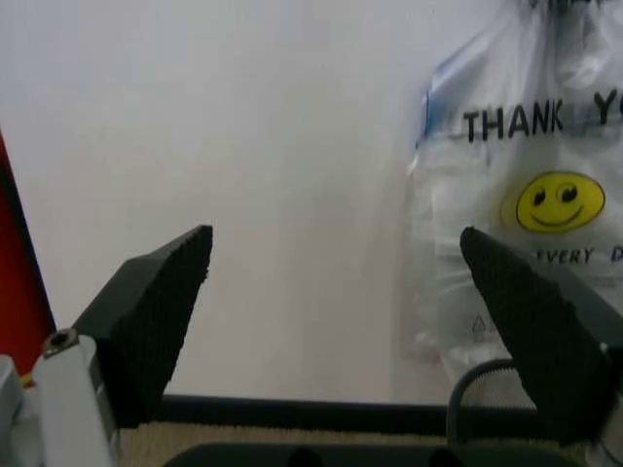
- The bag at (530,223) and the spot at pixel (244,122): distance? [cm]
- Around 41.1 centimeters.
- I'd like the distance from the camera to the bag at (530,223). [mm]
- Depth: 417 millimeters.
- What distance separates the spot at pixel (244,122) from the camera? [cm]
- 47.2 centimeters, roughly.
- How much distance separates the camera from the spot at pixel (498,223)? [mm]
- 414 millimeters or so.
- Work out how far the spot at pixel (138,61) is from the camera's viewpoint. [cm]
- Maybe 45.8 centimeters.
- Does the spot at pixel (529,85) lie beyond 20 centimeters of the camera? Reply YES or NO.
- YES
